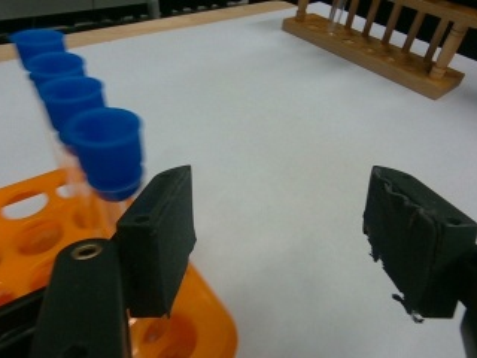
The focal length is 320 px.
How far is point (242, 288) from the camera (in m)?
0.18
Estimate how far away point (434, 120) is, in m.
0.33
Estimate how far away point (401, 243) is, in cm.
8.3
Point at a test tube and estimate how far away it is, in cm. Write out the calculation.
Location: (100, 133)
Opposite edges: (87, 177), (142, 152)
Span in the image = sqrt((142 - 87)**2 + (177 - 152)**2) = 60 px
Real span ~ 1.4 cm
Depth = focal length * real span / span in the image = 320 * 1.4 / 60 = 7.5 cm
